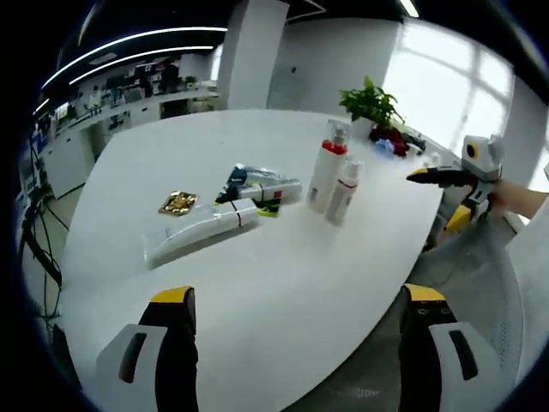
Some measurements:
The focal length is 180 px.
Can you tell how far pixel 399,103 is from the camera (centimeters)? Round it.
approximately 167 cm

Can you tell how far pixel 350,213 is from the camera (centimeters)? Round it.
approximately 36 cm

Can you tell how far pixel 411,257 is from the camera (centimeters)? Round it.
approximately 29 cm

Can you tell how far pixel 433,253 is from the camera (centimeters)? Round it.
approximately 28 cm

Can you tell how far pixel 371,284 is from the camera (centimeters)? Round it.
approximately 24 cm

